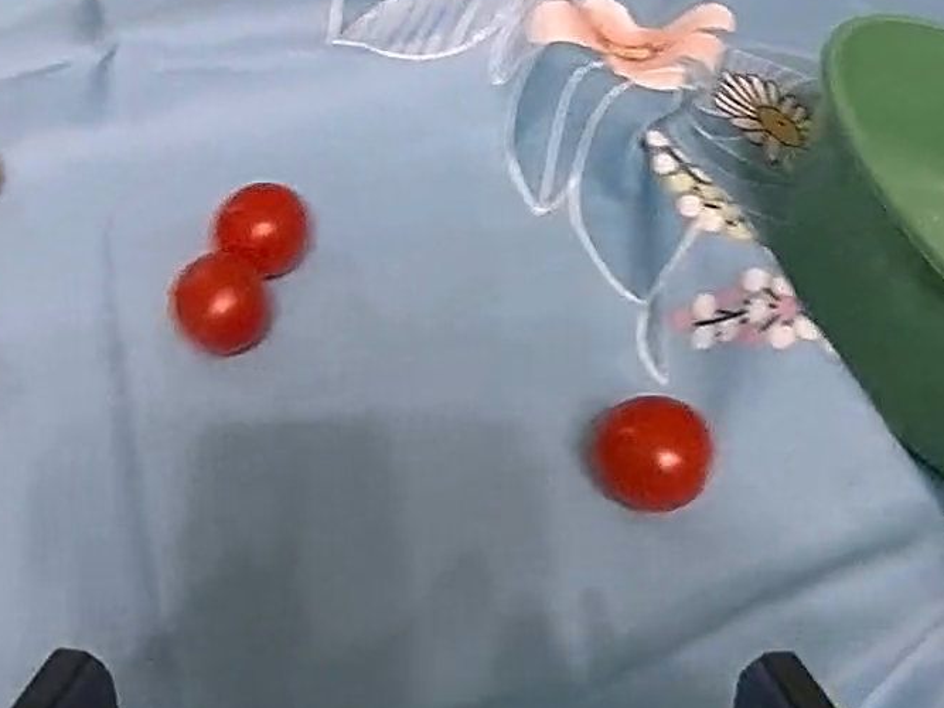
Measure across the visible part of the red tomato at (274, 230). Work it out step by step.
Physical span: about 2.8 cm
Endpoints: (227, 203), (306, 249)
Span in pixels = sqrt((306 - 227)^2 + (249 - 203)^2) = 91 px
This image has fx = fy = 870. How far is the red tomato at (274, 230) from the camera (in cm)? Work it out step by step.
Distance = focal length * physical span / span in pixels = 870 * 2.8 / 91 = 26.8 cm
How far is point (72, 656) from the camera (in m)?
0.10
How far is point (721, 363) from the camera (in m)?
0.25
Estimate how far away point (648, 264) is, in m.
0.27
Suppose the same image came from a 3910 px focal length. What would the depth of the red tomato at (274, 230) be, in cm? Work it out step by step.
Distance = focal length * physical span / span in pixels = 3910 * 2.8 / 91 = 120.3 cm
